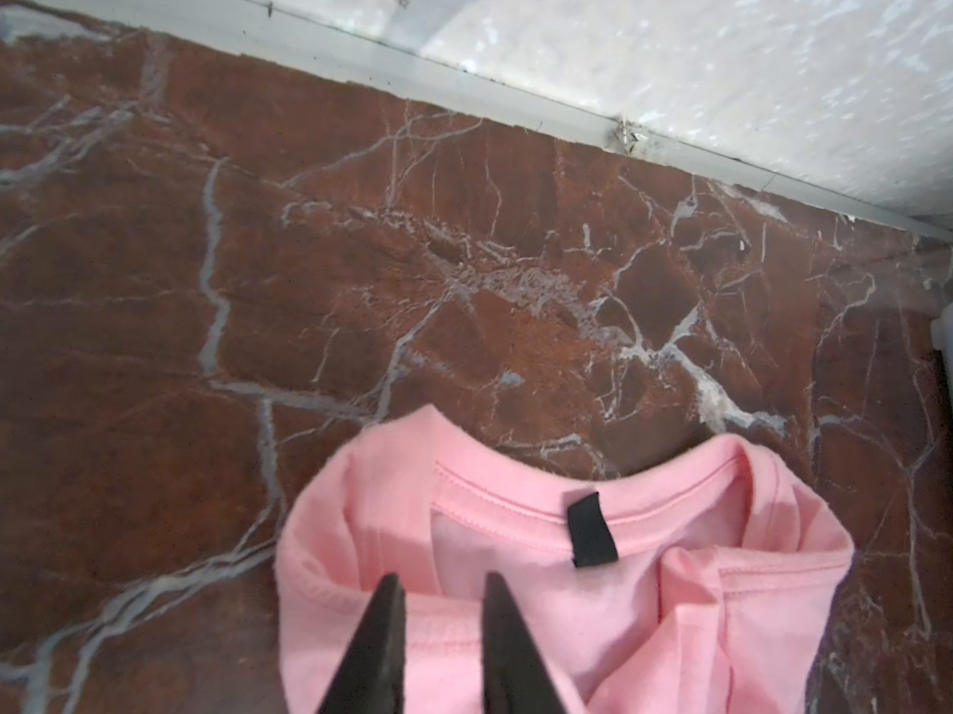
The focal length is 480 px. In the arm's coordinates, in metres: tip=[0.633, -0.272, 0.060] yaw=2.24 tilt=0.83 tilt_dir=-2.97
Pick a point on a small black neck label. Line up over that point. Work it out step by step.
Small black neck label: pixel (592, 527)
Spot straight below the gripper: (382, 572)
Gap right in the picture ≈ 0.074 m
Gap up in the picture ≈ 0.004 m
Picture right, in the arm's axes = (cos(yaw), sin(yaw)) = (cos(2.24), sin(2.24)) = (-0.620, 0.784)
Picture up, in the arm's axes = (-sin(yaw), cos(yaw)) = (-0.784, -0.620)
Move = gap right * picture right + gap up * picture up = 0.074 * (-0.620, 0.784) + 0.004 * (-0.784, -0.620) = (-0.049, 0.056) m
Goal = tip + move = (0.633, -0.272) + (-0.049, 0.056) = (0.584, -0.216) m
Distance to move = sqrt((-0.049)^2 + 0.056^2) = 0.074 m
Lined up to begin with (within 0.02 m)? 0.074 >= 0.02, so no
